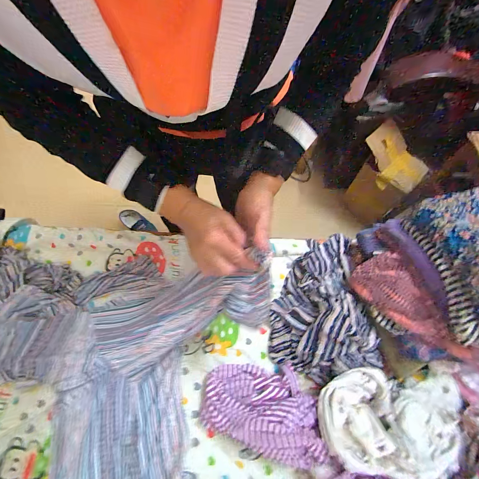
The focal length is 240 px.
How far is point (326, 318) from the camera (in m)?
0.487
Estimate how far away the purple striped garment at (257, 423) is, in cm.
44.2
